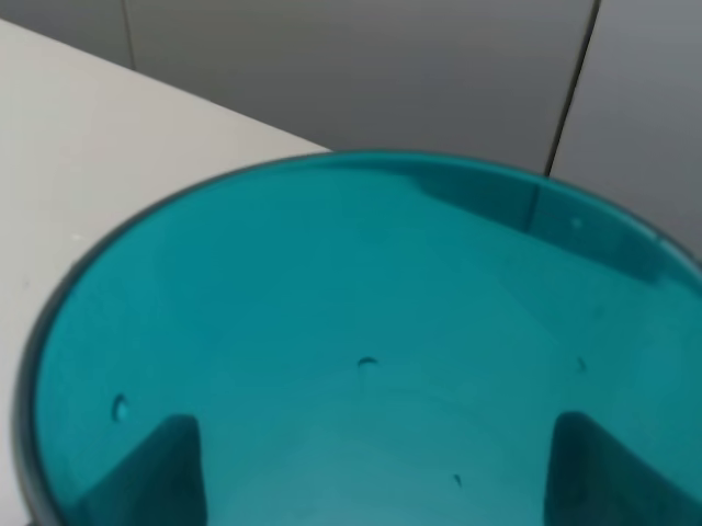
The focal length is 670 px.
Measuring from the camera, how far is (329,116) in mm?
541

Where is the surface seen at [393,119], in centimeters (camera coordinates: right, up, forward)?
(3.1, 11.1, 51.4)

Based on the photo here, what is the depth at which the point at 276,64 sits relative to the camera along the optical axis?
532 mm

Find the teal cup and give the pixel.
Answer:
(362, 363)

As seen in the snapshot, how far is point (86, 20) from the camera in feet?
1.92

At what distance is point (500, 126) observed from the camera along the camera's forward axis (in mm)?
474

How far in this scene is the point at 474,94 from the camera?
1.544 ft

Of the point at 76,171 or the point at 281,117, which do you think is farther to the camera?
the point at 281,117

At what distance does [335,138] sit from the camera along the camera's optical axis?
552 millimetres

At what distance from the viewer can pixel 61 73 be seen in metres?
0.44

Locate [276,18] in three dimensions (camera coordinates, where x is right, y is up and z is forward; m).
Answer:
(-0.058, 0.186, 0.508)

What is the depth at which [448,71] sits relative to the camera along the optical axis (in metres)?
0.47

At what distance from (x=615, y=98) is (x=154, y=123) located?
0.29 m

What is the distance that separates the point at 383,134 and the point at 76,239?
26.4 centimetres

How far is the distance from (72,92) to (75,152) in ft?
0.21

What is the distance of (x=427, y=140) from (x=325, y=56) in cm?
10.0
